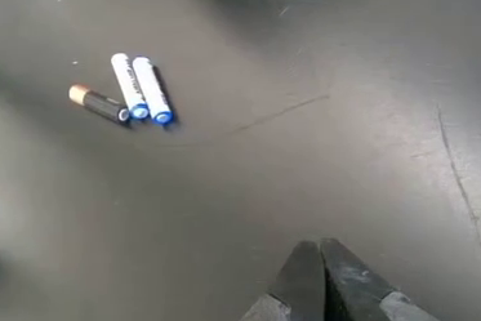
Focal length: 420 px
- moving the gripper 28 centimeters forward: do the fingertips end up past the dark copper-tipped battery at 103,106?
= Yes
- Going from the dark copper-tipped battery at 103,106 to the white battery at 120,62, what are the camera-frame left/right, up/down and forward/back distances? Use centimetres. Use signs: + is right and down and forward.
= 0.8, -2.6, 0.4
